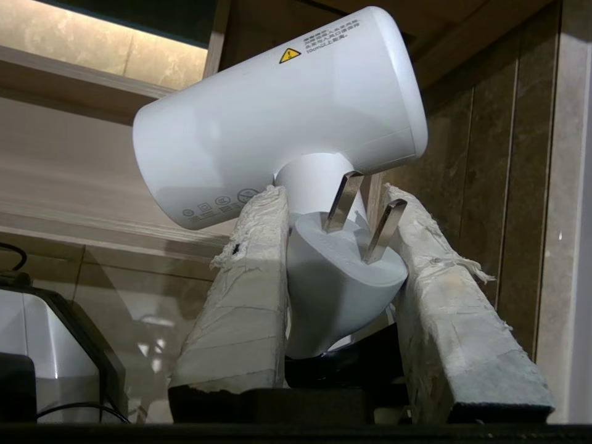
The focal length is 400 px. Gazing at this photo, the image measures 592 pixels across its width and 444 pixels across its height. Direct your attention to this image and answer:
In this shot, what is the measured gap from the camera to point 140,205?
24.37 inches

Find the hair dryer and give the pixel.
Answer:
(276, 116)

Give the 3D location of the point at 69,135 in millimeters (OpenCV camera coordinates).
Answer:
(-339, -129, 597)

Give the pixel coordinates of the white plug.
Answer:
(338, 271)

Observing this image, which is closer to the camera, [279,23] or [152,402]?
[279,23]

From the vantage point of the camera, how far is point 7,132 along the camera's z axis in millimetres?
573

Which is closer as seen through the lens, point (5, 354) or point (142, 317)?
point (5, 354)

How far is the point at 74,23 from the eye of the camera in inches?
24.50

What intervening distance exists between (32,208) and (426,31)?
0.614 metres

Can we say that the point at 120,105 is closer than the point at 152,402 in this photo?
Yes

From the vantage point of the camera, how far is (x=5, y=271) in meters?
0.778

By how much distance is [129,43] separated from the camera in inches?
25.29

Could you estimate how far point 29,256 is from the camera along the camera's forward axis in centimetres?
79.7

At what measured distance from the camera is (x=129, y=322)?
863 mm

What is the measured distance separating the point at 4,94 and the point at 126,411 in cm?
65.5

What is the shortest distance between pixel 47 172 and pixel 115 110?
13.8 cm

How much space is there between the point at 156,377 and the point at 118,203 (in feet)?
1.489

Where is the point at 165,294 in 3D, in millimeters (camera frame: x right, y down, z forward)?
(-288, 160, 878)

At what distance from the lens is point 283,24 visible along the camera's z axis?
60.6cm
